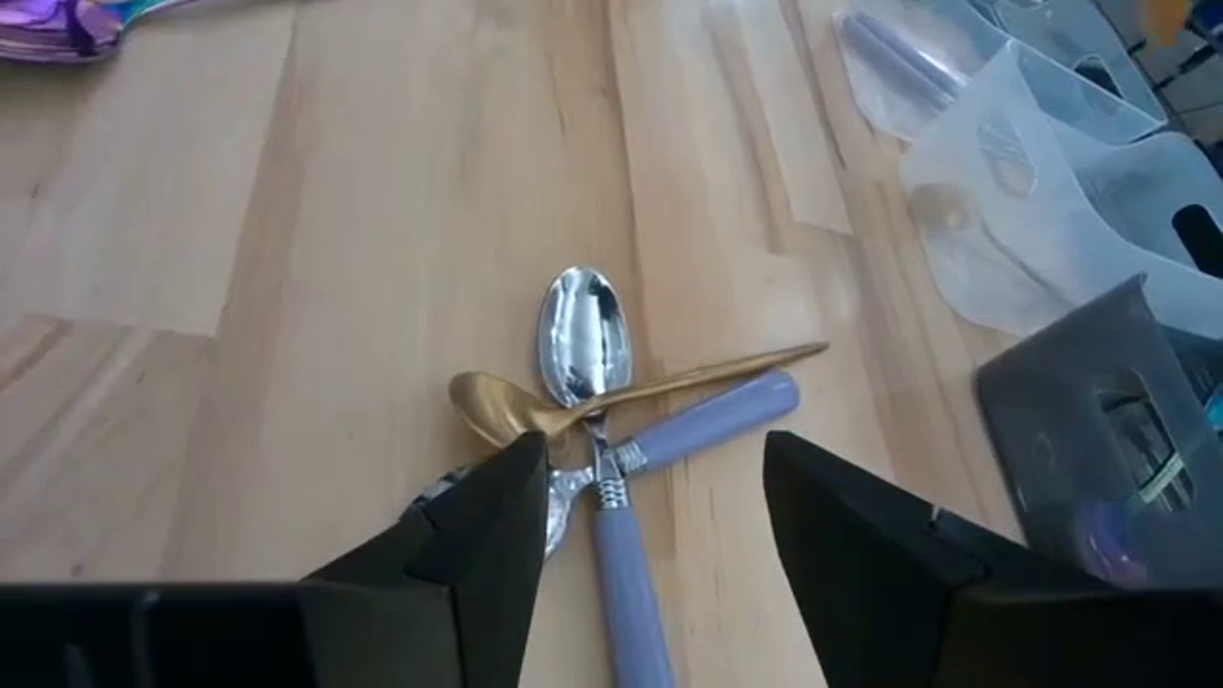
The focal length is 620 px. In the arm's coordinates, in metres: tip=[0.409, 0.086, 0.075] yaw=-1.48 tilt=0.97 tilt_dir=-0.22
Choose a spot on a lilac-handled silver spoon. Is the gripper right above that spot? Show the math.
Lilac-handled silver spoon: pixel (620, 451)
Going straight down, the gripper lands at: (520, 557)
Gap right in the picture ≈ 0.028 m
Gap up in the picture ≈ 0.035 m
Picture right, in the arm's axes = (cos(yaw), sin(yaw)) = (cos(-1.48), sin(-1.48)) = (0.091, -0.996)
Picture up, in the arm's axes = (-sin(yaw), cos(yaw)) = (0.996, 0.091)
Move = gap right × picture right + gap up × picture up = 0.028 × (0.091, -0.996) + 0.035 × (0.996, 0.091) = (0.037, -0.025) m
New position = tip + move = (0.409, 0.086) + (0.037, -0.025) = (0.446, 0.061) m
Length of the move = √(0.037² + (-0.025)²) = 0.045 m
Lined up (within 0.02 m)? 0.045 ≥ 0.02, so no
